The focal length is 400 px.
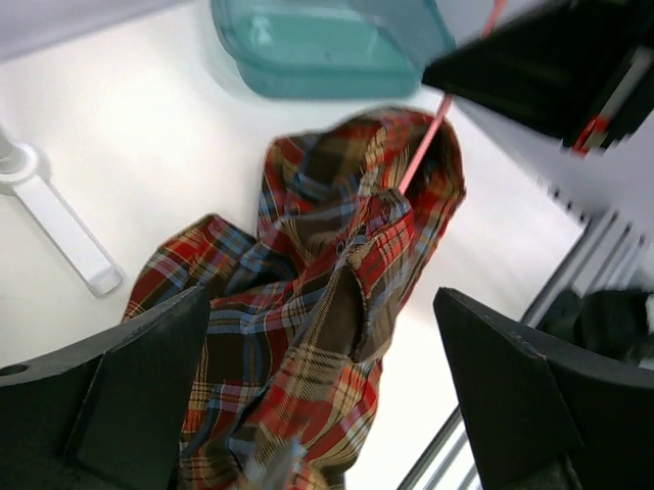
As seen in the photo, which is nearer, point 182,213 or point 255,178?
point 182,213

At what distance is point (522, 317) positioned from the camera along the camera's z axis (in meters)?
0.56

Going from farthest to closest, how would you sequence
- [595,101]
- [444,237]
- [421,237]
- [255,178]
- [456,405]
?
[444,237] > [255,178] > [456,405] > [421,237] > [595,101]

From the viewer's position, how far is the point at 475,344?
111 mm

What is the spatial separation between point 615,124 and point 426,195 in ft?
0.50

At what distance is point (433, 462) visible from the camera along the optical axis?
444 millimetres

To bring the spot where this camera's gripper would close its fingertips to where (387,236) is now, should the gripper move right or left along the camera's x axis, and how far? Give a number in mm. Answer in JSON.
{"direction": "right", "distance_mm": 31}

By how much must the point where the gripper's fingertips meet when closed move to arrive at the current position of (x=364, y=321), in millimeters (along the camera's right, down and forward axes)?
(20, 17, 51)

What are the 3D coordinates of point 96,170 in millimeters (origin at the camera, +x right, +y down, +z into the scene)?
(-282, -94, 479)

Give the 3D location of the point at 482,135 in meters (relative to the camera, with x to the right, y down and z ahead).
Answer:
(0.268, -0.197, 0.689)

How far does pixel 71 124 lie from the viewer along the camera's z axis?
49.6cm

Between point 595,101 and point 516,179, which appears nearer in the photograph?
point 595,101

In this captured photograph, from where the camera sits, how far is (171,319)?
0.11 meters

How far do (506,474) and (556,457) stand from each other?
25 millimetres

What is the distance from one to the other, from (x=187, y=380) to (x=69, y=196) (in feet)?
1.42

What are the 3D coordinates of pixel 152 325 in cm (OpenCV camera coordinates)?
(-4.6, 2.0, 10.3)

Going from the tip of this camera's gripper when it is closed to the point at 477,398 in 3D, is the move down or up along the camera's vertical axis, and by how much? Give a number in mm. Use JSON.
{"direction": "down", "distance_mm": 22}

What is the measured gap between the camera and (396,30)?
0.71m

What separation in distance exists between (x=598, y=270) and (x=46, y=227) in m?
0.76

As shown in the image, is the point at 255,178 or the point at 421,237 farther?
the point at 255,178

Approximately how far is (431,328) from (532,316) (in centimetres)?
15.8

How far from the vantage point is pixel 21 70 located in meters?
0.51

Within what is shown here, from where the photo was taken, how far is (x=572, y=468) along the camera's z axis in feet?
0.23

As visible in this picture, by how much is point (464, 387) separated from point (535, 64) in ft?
0.53

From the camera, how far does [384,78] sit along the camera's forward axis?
56.9 cm

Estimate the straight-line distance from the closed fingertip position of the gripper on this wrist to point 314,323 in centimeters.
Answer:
4.4

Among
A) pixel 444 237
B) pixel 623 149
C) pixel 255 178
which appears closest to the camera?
pixel 255 178
